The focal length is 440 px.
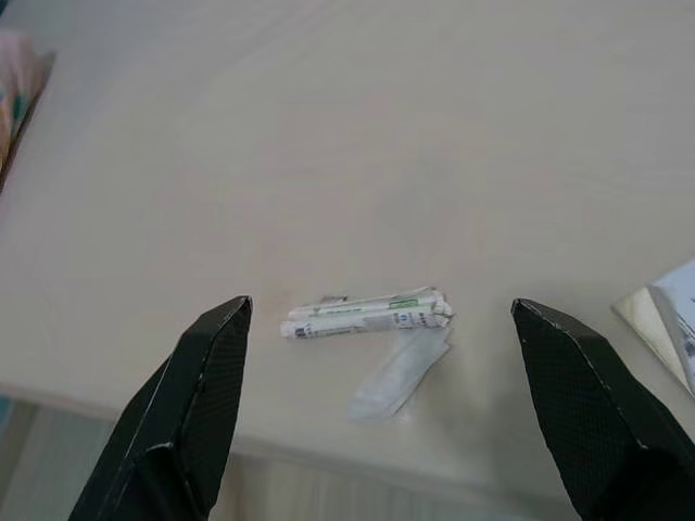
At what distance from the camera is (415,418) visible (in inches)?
11.64

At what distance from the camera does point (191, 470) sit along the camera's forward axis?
7.0cm

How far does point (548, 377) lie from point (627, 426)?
2.6 centimetres

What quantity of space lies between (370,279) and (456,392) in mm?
108

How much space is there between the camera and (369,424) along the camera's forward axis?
0.31 metres

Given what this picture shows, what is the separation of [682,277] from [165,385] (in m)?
0.28

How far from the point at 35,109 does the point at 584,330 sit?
1.03 metres

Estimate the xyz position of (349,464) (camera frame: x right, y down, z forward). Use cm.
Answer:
(0.3, 15.2, 31.8)

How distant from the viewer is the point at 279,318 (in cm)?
37.8

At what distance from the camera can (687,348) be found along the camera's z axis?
23.7cm

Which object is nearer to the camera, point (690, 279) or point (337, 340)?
point (690, 279)

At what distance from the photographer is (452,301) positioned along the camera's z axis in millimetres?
313

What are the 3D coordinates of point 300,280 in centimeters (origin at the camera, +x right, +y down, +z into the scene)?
(-4.0, 2.3, 38.4)

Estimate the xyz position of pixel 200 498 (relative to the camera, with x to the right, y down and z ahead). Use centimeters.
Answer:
(-2.4, 4.1, 7.3)

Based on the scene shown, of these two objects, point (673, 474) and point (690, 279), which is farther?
point (690, 279)

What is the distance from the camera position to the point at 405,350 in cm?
31.2

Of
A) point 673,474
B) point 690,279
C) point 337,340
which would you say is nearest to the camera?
point 673,474

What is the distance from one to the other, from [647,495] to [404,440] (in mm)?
246

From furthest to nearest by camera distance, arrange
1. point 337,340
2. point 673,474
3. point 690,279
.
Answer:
point 337,340 → point 690,279 → point 673,474

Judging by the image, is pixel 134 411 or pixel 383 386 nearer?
pixel 134 411

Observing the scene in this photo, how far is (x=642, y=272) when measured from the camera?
0.27m

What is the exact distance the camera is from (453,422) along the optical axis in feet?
0.93
